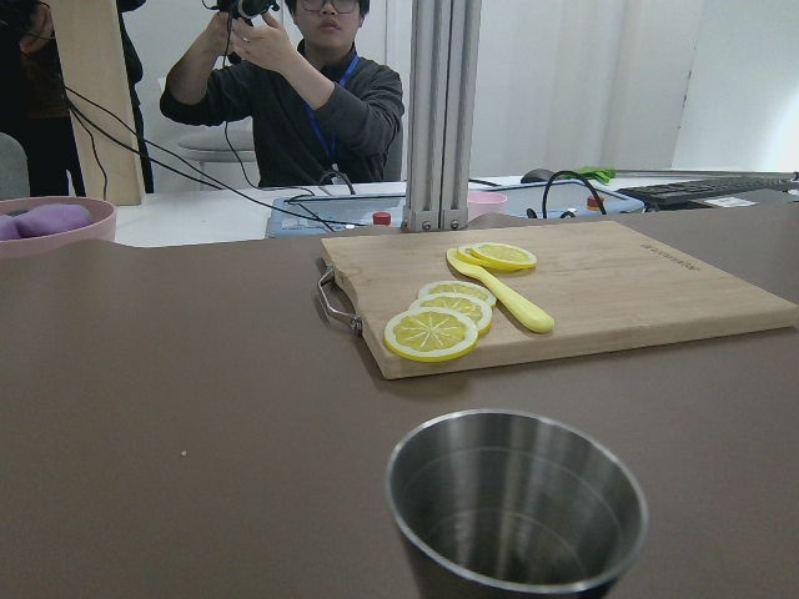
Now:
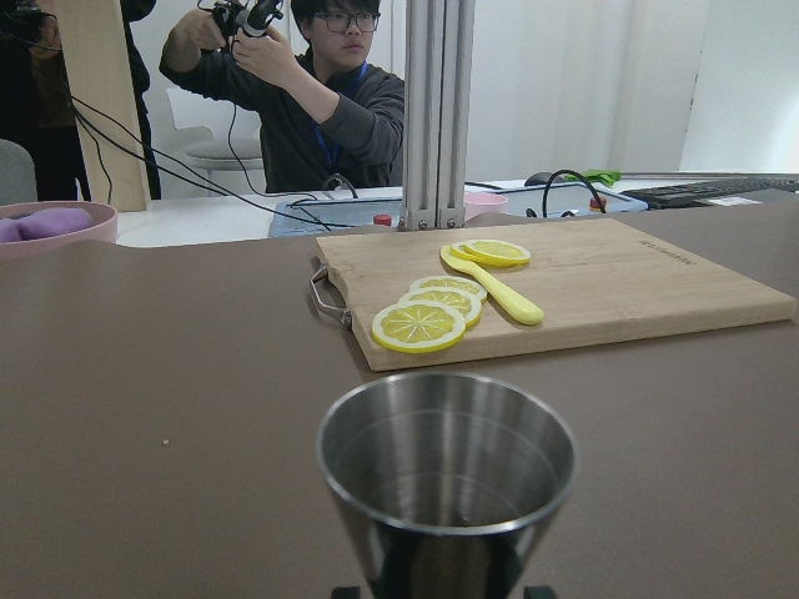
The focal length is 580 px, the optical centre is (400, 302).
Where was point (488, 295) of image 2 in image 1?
[497, 301]
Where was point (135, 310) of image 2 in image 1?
[142, 313]
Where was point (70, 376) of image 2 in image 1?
[81, 383]
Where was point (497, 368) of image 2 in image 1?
[508, 376]
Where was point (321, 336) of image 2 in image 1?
[331, 342]
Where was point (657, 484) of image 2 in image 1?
[673, 497]
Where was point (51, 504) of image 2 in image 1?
[72, 518]
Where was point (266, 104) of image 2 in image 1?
[260, 95]
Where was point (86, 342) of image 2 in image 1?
[95, 347]
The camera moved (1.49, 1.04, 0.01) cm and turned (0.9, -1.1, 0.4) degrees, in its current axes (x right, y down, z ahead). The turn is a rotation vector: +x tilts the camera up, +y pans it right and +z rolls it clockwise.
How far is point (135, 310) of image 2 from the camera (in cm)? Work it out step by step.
In image 1: (142, 313)
Lens distortion: small
Without the rotation = (142, 313) rotated by (-0.9, 1.1, -0.4) degrees = (155, 324)
Shift in x = 155 - 135 = 20 px
Pixels from centre = 155 - 400 = -245 px
Depth = (focal length * move right - pixels from centre * move ahead) / shift = (580 * 1.49 - (-245) * 0.01) / 20 = (864.2 - (-2.45)) / 20 = 866.65 / 20 = 43.3 cm
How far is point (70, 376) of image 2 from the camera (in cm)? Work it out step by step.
In image 1: (81, 383)
Lens distortion: small
Without the rotation = (81, 383) rotated by (-0.9, 1.1, -0.4) degrees = (95, 394)
Shift in x = 95 - 70 = 25 px
Pixels from centre = 95 - 400 = -305 px
Depth = (focal length * move right - pixels from centre * move ahead) / shift = (580 * 1.49 - (-305) * 0.01) / 25 = (864.2 - (-3.05)) / 25 = 867.25 / 25 = 34.7 cm
